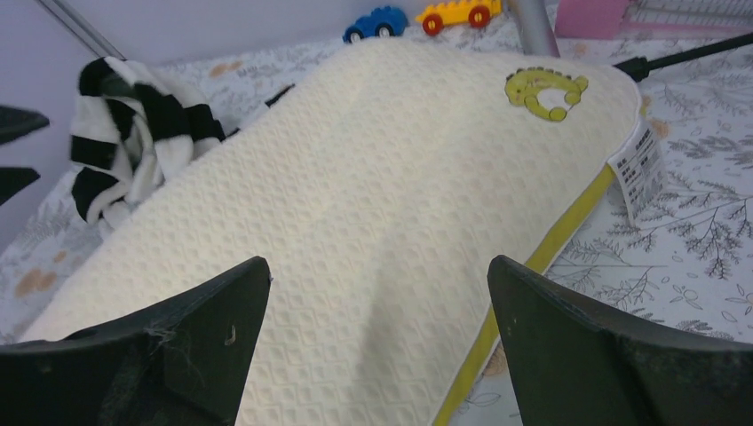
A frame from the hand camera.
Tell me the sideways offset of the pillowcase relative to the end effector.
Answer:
Left by 29 cm
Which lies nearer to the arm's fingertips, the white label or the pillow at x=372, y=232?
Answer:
The pillow
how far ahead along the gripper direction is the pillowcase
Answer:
27 cm
